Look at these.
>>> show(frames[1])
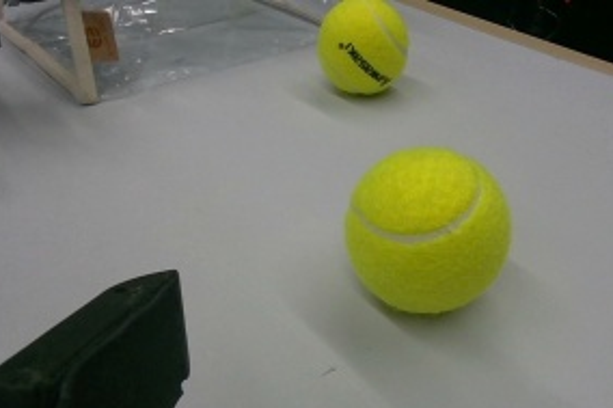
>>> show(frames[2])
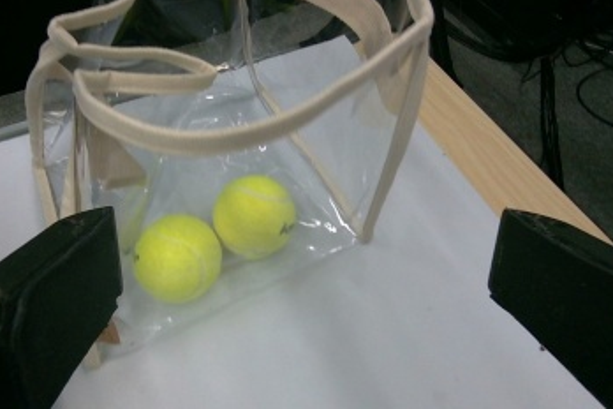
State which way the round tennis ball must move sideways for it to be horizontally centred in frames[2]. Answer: right
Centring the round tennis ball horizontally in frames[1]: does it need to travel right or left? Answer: left
